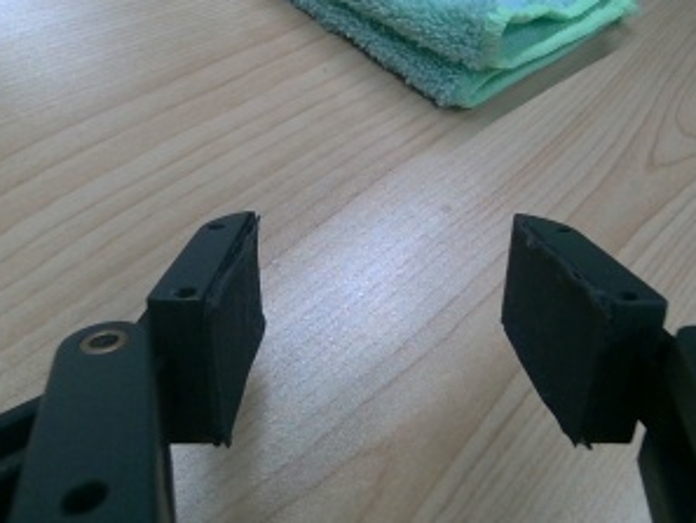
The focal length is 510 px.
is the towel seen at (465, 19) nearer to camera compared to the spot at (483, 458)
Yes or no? no
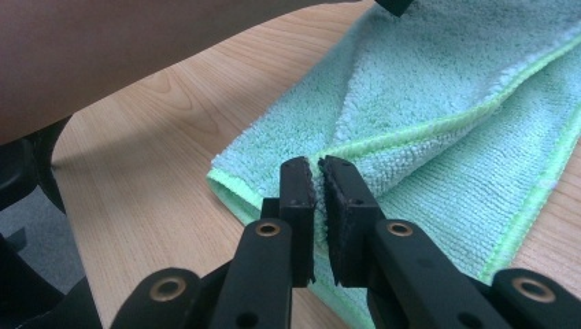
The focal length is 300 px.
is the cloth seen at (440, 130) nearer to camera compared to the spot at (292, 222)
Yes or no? no
